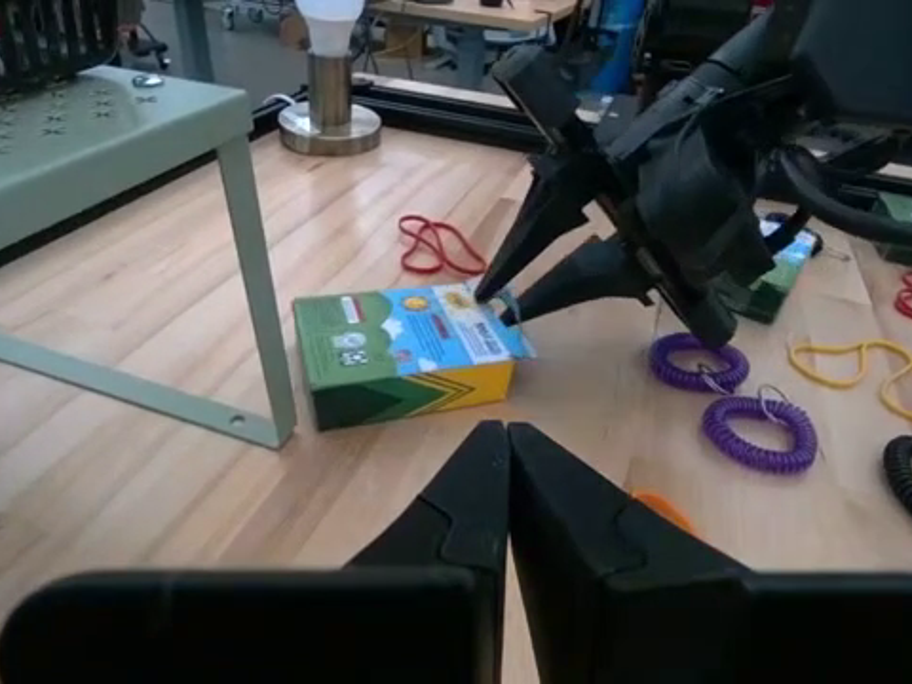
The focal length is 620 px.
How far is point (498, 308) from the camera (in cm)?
33.1
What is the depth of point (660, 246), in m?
0.292
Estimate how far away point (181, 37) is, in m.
2.455
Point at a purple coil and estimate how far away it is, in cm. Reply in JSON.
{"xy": [677, 342], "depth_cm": 35.4}
